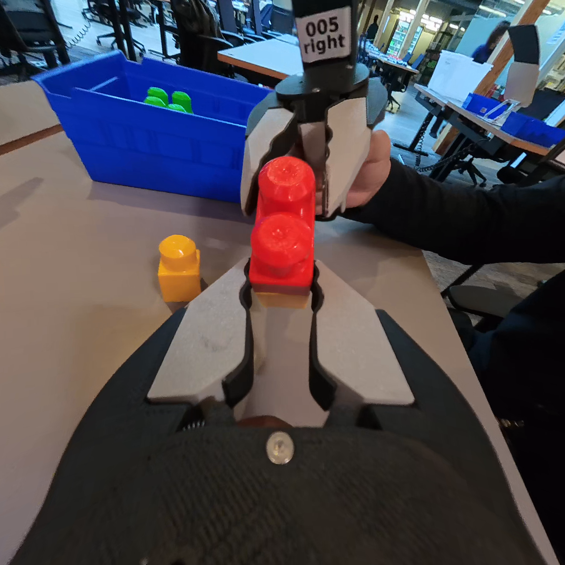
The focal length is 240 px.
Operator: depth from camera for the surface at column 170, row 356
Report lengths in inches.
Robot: 2.9
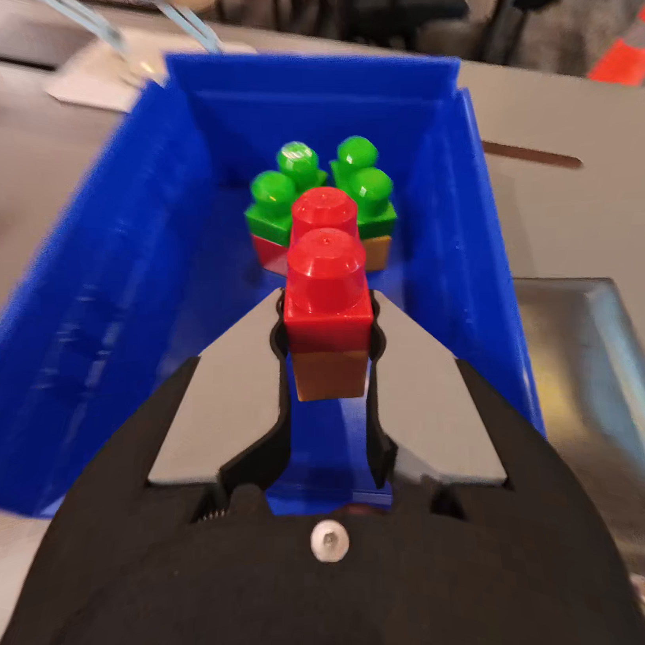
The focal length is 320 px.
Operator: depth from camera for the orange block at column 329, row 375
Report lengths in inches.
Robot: 5.3
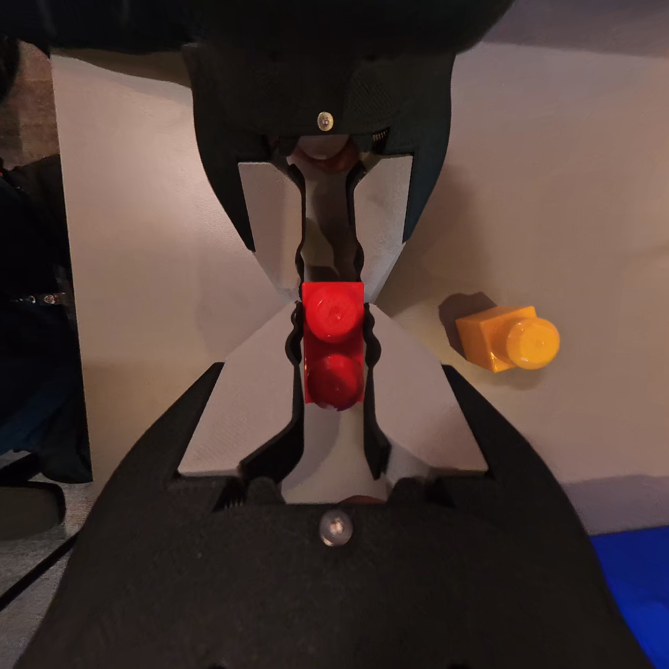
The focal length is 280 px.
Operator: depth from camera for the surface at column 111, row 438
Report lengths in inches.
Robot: 8.6
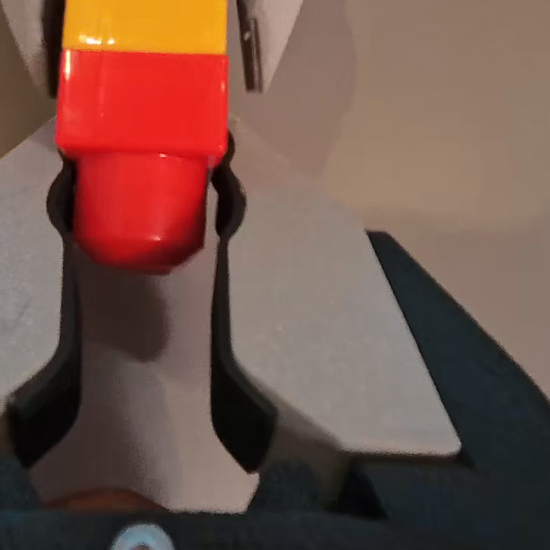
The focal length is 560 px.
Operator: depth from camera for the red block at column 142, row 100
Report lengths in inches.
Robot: 3.8
